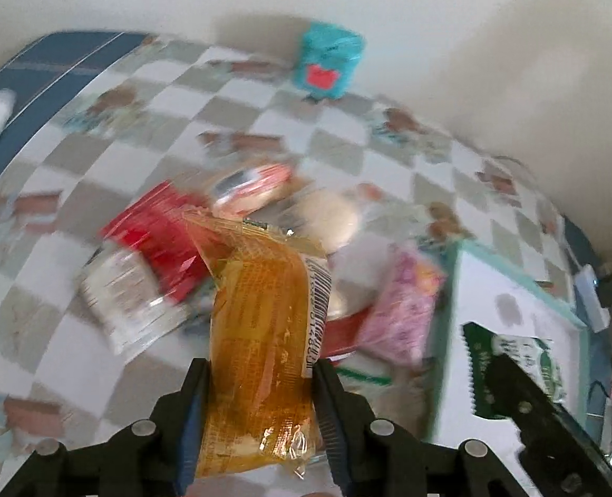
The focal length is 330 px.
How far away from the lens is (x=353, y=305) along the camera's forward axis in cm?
27.7

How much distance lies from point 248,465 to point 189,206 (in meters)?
0.192

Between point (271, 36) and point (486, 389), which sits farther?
point (271, 36)

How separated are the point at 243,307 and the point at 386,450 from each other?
6.4 centimetres

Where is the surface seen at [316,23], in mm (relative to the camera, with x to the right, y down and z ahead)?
(26, -313, 372)

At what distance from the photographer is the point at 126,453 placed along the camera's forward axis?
0.053 meters

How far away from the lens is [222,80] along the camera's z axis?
0.391 m

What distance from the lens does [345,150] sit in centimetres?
37.5

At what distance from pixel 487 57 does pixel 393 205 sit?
0.991 ft

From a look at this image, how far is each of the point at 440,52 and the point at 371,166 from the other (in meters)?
0.235

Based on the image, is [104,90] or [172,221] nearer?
[172,221]

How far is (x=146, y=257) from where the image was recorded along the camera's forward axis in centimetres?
22.6

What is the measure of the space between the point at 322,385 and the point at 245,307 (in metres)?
0.036

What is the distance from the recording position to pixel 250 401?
0.309 feet

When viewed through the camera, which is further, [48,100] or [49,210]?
[48,100]

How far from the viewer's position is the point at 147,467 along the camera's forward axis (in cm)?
5.4

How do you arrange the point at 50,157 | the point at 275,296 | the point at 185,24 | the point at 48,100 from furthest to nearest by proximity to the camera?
the point at 185,24, the point at 48,100, the point at 50,157, the point at 275,296

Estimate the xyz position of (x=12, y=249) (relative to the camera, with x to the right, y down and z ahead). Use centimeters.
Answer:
(-26.6, -0.8, 20.7)

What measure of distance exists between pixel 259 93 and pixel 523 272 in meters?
0.429

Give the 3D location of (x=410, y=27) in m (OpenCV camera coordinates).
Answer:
(0.163, -0.321, 0.372)

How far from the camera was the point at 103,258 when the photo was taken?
0.213m

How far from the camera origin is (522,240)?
0.410 m

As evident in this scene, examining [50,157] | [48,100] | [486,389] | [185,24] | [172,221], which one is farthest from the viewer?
[185,24]
